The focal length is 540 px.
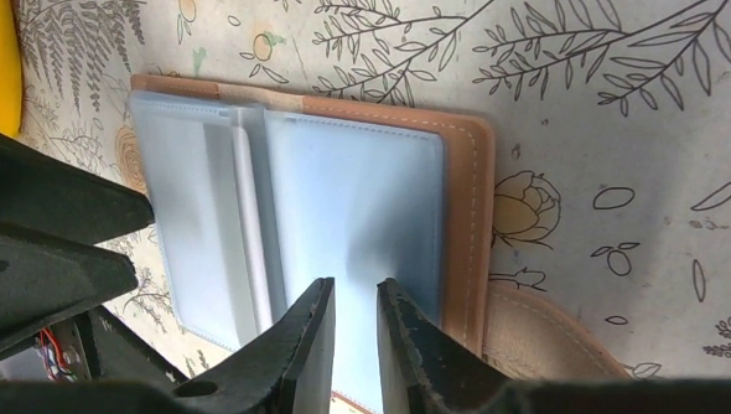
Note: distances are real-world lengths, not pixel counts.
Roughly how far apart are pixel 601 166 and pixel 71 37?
24.0 cm

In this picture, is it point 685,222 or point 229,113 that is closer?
point 685,222

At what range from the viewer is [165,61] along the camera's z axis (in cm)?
20.0

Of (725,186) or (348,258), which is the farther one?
(348,258)

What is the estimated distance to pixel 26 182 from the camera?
188 mm

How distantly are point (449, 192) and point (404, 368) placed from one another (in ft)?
0.171

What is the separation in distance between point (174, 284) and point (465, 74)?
5.92 inches

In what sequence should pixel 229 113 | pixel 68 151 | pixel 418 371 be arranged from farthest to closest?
pixel 68 151 → pixel 229 113 → pixel 418 371

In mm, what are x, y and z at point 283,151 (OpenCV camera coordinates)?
(-24, -16, 158)

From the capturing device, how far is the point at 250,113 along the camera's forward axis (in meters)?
0.160

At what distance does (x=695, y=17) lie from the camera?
9.0cm

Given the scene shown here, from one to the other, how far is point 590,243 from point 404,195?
44 mm

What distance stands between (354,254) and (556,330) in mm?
57

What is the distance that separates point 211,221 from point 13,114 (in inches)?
8.01

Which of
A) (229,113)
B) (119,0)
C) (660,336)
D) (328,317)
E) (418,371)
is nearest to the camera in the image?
(418,371)

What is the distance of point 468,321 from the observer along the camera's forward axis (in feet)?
0.444

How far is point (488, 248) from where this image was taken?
5.02 inches

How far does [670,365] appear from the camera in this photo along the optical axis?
110 millimetres

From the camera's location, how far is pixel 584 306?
0.391ft

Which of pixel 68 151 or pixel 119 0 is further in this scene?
pixel 68 151

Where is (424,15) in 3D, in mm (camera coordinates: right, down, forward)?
(13, -44, 124)

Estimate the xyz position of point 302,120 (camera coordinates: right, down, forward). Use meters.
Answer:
(-0.017, -0.024, 0.150)

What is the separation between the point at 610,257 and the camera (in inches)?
4.40
